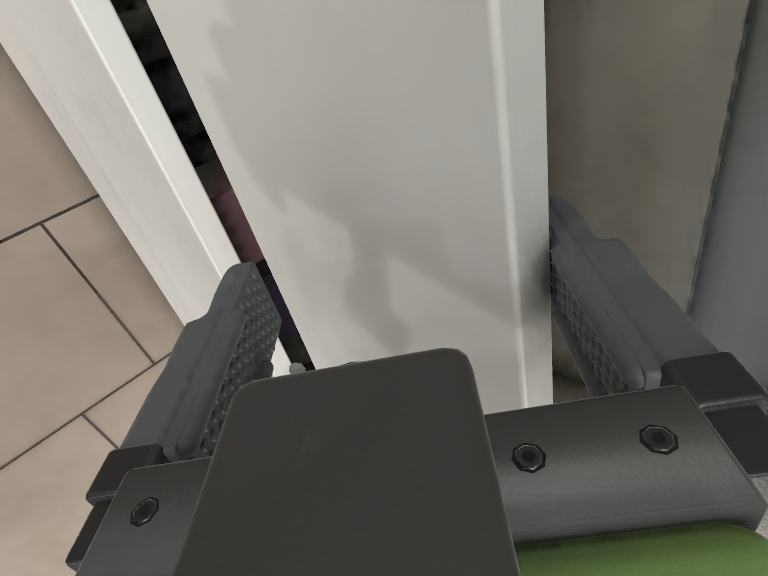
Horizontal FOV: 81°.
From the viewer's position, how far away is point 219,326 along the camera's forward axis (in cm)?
12.8

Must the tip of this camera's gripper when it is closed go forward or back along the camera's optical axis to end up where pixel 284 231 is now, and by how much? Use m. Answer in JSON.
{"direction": "forward", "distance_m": 0.067}

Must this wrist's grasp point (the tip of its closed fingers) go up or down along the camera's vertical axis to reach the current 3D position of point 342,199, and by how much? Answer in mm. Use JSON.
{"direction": "up", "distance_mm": 25}

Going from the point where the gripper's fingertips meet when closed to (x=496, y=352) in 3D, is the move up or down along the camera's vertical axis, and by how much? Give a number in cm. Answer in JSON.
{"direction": "down", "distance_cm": 2.9}

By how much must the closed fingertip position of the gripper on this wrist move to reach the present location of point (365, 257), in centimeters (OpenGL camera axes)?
(-1.2, 0.4, -1.9)

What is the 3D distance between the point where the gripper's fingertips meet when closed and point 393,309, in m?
0.03

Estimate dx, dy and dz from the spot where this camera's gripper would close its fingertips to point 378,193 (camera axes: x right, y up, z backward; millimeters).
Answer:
(-6, 23, 11)

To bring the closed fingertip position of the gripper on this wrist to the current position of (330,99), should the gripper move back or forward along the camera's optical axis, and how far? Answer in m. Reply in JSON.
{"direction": "back", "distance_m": 0.020}

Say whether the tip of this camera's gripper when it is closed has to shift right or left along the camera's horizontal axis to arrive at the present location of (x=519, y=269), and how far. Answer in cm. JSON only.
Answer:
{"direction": "right", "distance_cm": 3.2}

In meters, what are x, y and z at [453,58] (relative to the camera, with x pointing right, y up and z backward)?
(0.015, 0.050, -0.098)

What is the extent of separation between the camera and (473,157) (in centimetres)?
10.9

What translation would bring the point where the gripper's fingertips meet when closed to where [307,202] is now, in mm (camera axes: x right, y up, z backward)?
(-36, 28, -30)

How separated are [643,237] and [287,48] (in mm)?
319

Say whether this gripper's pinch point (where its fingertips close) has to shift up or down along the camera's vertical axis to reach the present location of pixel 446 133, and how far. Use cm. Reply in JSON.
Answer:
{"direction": "up", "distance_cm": 3.0}

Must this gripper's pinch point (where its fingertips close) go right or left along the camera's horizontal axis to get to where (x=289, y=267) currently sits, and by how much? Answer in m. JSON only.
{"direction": "left", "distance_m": 0.057}

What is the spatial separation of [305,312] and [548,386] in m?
0.15

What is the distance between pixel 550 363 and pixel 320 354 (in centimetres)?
17.5

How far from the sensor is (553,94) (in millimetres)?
343

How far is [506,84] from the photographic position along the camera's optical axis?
94mm

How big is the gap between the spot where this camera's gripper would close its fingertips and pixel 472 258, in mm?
35
